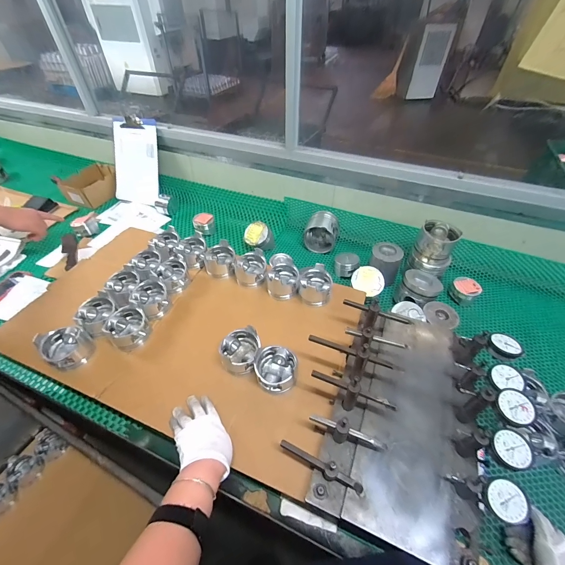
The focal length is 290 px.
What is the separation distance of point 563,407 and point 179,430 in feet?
2.88

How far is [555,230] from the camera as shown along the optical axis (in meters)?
0.95

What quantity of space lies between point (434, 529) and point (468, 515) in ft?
0.21

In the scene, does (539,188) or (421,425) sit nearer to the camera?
(421,425)

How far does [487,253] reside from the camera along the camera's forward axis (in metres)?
1.10

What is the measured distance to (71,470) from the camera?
1.09 meters

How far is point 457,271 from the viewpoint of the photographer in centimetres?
110.6

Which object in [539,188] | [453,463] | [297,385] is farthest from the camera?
[539,188]

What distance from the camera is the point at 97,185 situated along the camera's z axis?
4.208ft

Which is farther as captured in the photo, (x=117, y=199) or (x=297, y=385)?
(x=117, y=199)

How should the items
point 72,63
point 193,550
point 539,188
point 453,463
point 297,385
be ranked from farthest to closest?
point 72,63 > point 539,188 > point 297,385 > point 453,463 > point 193,550

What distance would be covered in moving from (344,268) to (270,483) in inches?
26.85

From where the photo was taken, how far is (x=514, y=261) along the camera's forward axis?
1.10 meters

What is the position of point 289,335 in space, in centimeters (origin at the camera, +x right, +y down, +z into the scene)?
(1.8, 13.9, 75.7)

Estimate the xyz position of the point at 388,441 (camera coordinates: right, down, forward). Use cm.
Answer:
(19.2, 28.8, 51.9)

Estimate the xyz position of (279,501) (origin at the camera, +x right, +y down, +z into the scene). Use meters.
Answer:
(-0.006, 0.424, 0.555)

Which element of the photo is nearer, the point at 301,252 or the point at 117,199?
the point at 301,252

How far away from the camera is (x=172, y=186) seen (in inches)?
51.58

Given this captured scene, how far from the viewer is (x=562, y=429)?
0.65 m

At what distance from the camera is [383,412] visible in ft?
1.78

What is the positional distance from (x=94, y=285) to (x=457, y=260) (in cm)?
129.6

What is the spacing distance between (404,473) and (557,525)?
1.181ft

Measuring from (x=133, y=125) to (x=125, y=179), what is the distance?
0.24 metres
